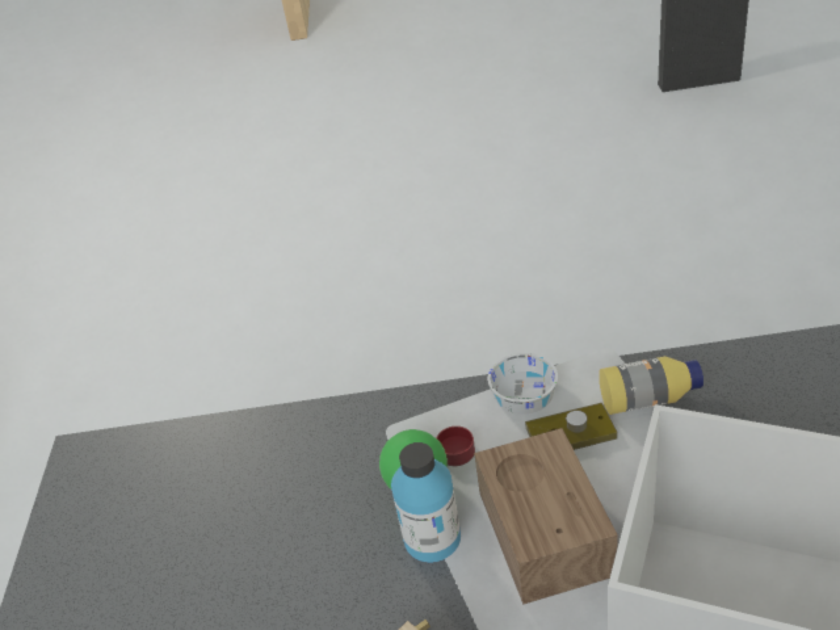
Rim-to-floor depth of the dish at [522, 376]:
21 mm
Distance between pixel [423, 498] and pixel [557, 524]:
118 mm
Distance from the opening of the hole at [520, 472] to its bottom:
6 mm
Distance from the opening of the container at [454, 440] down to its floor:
14 mm
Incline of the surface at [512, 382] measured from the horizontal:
1 deg
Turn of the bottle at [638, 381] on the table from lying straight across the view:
8 deg
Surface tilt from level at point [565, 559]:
90 deg
